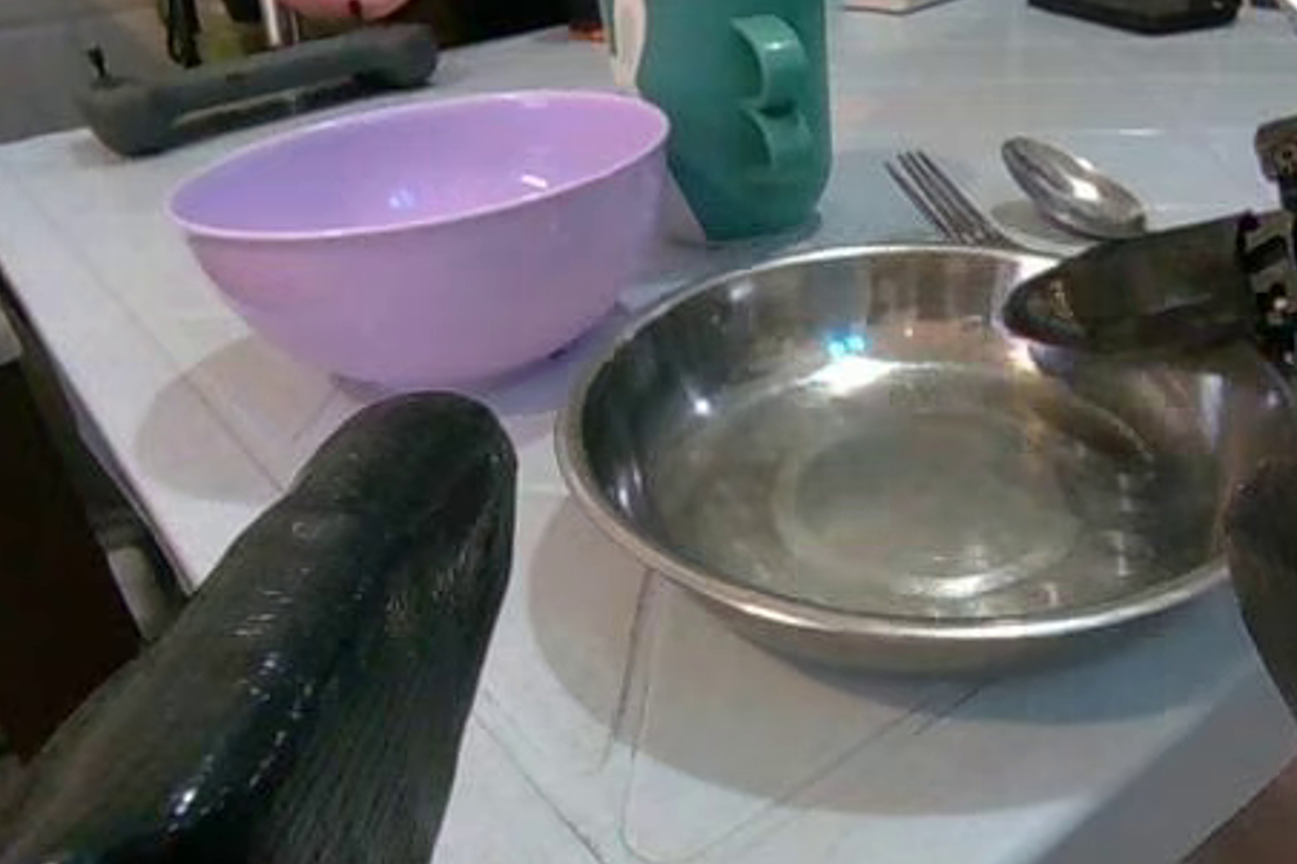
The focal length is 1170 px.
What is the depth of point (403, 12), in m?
0.842
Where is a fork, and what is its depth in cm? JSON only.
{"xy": [916, 170], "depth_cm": 42.9}
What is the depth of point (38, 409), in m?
0.448
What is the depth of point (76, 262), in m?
0.485
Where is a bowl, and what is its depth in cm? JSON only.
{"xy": [426, 242], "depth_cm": 28.3}
